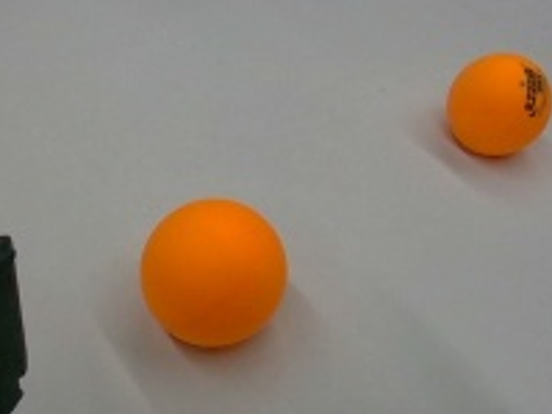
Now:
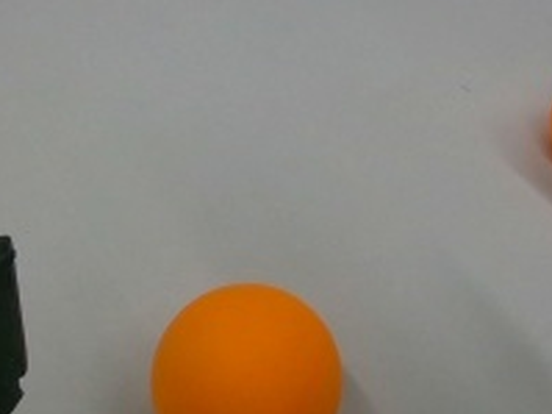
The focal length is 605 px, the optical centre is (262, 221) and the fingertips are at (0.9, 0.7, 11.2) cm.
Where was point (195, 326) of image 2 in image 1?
[173, 232]
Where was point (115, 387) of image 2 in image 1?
[107, 297]
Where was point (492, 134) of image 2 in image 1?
[403, 124]
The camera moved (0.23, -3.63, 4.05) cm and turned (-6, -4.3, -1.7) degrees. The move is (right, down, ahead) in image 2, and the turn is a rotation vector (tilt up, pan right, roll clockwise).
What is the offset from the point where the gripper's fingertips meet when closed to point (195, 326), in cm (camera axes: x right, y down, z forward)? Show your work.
Same point in image 1: (173, 232)
Lens distortion: small
Without the rotation = (173, 232) rotated by (6, 4.3, 1.7) degrees = (219, 167)
Parallax in y = 167 - 326 = -159 px
Pixels from centre = 167 - 221 = -54 px
Depth = (focal length * move down - pixels from centre * move ahead) / parallax = (605 * (-3.63) - (-54) * 4.05) / (-159) = (-2196.15 - (-218.7)) / (-159) = -1977.45 / (-159) = 12.4 cm
Right of the camera = (x - centre x) * depth / focal length = (195 - 262) * 12.4 / 605 = -1.4 cm
Down from the camera = (y - centre y) * depth / focal length = (326 - 221) * 12.4 / 605 = 2.2 cm
Offset = (right, down, depth) - fingertips = (-1.4, 2.2, 12.4) - (0.9, 0.7, 11.2) = (-2.3, 1.5, 1.2) cm
Between the fingers? no
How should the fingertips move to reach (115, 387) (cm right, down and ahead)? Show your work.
Same point in image 1: (107, 297)
Lens distortion: small
Without the rotation = (107, 297) rotated by (6, 4.3, 1.7) degrees = (154, 229)
Parallax in y = 229 - 387 = -158 px
Pixels from centre = 229 - 221 = 8 px
Depth = (focal length * move down - pixels from centre * move ahead) / parallax = (605 * (-3.63) - 8 * 4.05) / (-158) = (-2196.15 - 32.4) / (-158) = -2228.55 / (-158) = 14.1 cm
Right of the camera = (x - centre x) * depth / focal length = (115 - 262) * 14.1 / 605 = -3.4 cm
Down from the camera = (y - centre y) * depth / focal length = (387 - 221) * 14.1 / 605 = 3.9 cm
Offset = (right, down, depth) - fingertips = (-3.4, 3.9, 14.1) - (0.9, 0.7, 11.2) = (-4.3, 3.2, 2.9) cm
Between the fingers? no
